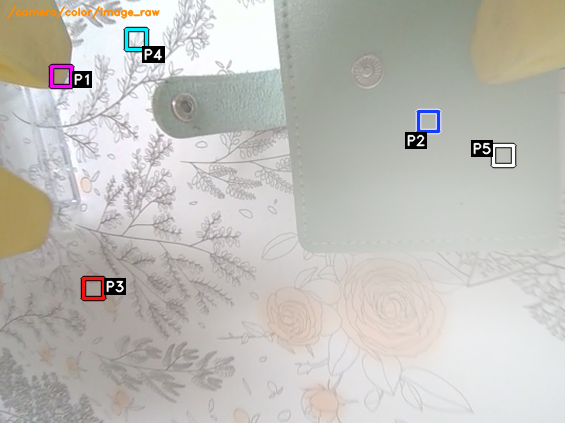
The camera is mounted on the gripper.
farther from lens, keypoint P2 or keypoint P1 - keypoint P2
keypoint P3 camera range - 23.8 centimeters
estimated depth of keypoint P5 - 11.0 centimeters
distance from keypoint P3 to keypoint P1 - 17.6 centimeters
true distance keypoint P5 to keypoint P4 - 16.4 centimeters
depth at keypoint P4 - 19.0 centimeters
